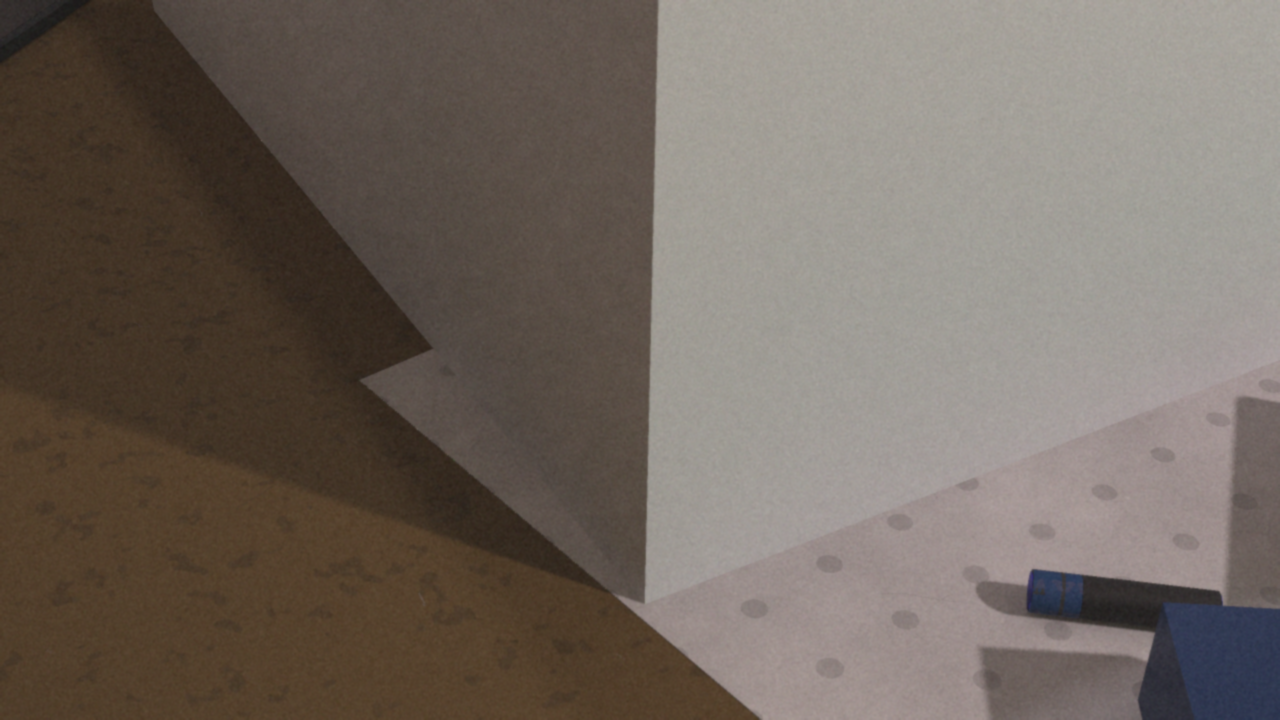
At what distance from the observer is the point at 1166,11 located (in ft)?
1.297

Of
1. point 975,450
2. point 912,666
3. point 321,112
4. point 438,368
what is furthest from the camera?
point 321,112

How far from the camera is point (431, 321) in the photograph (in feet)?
1.613

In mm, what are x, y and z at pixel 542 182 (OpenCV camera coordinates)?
(-23, -41, 393)

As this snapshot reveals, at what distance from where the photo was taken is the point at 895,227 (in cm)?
38.6

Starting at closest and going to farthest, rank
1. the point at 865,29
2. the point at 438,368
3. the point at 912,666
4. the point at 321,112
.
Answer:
the point at 865,29, the point at 912,666, the point at 438,368, the point at 321,112

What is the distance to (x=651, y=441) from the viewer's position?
382 mm

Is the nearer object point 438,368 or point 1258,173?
point 1258,173

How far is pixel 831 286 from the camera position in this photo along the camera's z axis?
0.386m

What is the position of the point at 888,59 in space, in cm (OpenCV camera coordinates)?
(5.2, -6.3, 35.9)

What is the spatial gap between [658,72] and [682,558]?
13.0 cm

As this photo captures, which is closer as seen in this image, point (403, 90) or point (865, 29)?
point (865, 29)

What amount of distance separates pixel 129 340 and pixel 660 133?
0.741 ft

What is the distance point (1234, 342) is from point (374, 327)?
9.78 inches

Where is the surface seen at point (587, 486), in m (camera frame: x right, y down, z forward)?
(-0.013, 0.031, 0.421)

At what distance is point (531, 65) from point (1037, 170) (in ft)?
0.399

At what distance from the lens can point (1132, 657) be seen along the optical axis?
15.64 inches

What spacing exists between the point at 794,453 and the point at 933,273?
2.13 inches

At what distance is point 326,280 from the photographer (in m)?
0.527

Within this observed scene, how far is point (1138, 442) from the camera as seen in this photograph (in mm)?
465

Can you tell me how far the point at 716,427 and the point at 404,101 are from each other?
13.7 centimetres

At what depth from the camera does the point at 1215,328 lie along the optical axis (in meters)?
0.473
